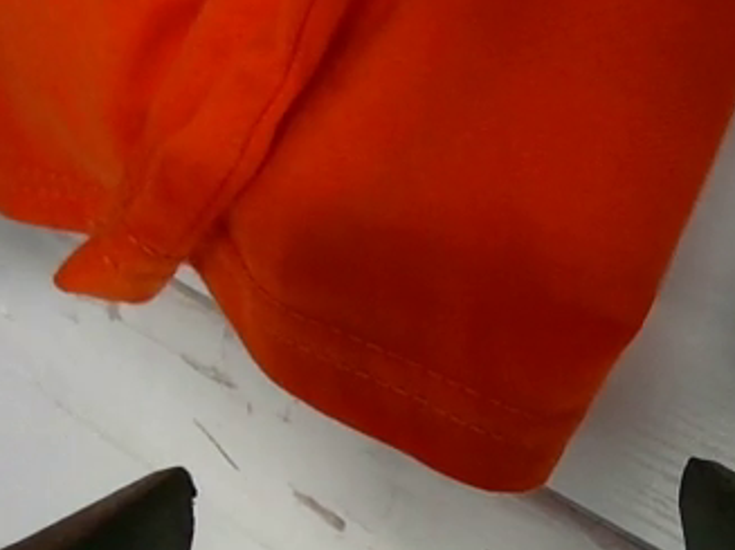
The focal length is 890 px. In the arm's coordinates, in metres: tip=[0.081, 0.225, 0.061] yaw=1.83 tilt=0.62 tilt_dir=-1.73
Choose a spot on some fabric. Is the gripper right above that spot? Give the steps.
Fabric: pixel (401, 77)
Going straight down, the gripper lands at: (489, 429)
Offset right in the picture ≈ -0.020 m
Offset up in the picture ≈ 0.058 m
Picture right, in the arm's axes = (cos(yaw), sin(yaw)) = (cos(1.83), sin(1.83)) = (-0.256, 0.967)
Picture up, in the arm's axes = (-sin(yaw), cos(yaw)) = (-0.967, -0.256)
Move = offset right × picture right + offset up × picture up = -0.020 × (-0.256, 0.967) + 0.058 × (-0.967, -0.256) = (-0.051, -0.034) m
Target = tip + move = (0.081, 0.225) + (-0.051, -0.034) = (0.030, 0.191) m
Length of the move = √((-0.051)² + (-0.034)²) = 0.061 m
Lined up (within 0.02 m)? 0.061 ≥ 0.02, so no
